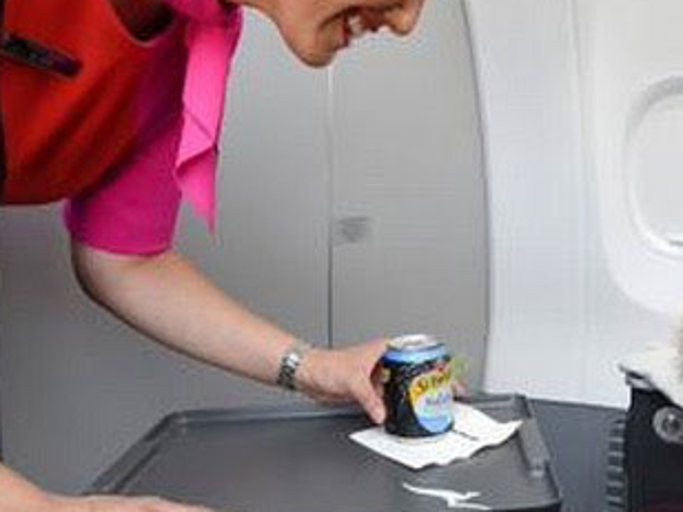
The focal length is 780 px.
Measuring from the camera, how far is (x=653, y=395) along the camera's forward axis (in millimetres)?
1458

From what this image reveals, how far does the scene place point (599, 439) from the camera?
250cm

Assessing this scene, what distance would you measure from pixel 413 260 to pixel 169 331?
1.19m

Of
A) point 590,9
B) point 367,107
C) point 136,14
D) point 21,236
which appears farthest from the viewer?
point 590,9

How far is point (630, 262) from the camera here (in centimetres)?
242

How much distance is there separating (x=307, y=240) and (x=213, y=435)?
809mm

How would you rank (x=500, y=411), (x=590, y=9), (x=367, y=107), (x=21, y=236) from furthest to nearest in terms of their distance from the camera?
1. (x=590, y=9)
2. (x=367, y=107)
3. (x=21, y=236)
4. (x=500, y=411)

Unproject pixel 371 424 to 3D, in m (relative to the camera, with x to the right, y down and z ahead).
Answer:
(0.04, 0.21, 0.99)

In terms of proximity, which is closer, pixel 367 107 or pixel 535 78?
pixel 367 107

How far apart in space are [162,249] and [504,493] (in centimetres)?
58

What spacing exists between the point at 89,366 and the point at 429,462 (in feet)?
2.17

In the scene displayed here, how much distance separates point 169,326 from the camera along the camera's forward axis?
1106mm

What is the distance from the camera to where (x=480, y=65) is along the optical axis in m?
2.52

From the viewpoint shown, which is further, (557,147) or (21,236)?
(557,147)

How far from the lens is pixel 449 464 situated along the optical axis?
85 centimetres

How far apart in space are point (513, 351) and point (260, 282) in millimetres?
1287

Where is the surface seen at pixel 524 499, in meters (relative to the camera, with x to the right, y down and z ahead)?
(0.18, 0.24, 0.74)

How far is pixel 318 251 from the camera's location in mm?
1798

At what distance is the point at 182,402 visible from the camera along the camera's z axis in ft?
4.88

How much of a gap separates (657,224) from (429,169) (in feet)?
2.56

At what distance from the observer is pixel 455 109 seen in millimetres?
2403

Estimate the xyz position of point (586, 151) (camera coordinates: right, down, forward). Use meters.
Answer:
(0.80, -0.34, 2.43)

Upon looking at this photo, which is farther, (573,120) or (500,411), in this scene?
(573,120)
